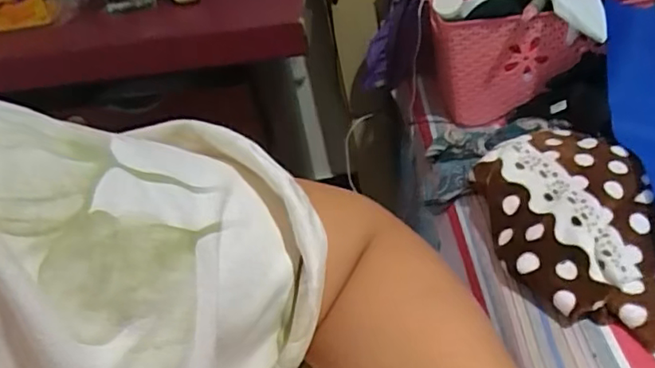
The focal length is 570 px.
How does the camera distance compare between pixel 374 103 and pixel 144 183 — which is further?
pixel 374 103

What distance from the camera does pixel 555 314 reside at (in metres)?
0.618

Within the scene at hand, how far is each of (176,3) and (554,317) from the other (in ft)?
2.496

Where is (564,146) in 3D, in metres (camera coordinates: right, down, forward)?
(0.350, -0.055, 0.789)

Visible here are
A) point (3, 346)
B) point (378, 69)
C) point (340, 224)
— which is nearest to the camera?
point (3, 346)

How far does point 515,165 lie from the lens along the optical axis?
2.523ft

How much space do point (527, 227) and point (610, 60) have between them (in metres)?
0.379

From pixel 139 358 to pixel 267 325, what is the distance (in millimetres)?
48

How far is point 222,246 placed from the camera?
0.217 metres

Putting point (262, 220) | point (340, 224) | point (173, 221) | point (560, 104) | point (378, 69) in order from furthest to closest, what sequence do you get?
point (378, 69), point (560, 104), point (340, 224), point (262, 220), point (173, 221)

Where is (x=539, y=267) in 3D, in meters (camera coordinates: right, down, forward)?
(0.253, 0.099, 0.646)

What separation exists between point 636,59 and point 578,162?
258 millimetres

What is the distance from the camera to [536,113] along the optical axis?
94.3cm

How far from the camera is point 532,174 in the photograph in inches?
29.77

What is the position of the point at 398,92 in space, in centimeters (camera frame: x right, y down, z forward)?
(16.8, -21.0, 128.8)

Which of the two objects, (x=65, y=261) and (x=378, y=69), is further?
(x=378, y=69)

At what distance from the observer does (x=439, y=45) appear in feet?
3.216

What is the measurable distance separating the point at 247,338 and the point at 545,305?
1.627 feet

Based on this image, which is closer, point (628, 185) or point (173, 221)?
point (173, 221)

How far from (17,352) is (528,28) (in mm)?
903

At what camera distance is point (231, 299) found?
0.217 metres

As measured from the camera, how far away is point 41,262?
184 mm

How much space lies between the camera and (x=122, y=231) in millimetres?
196
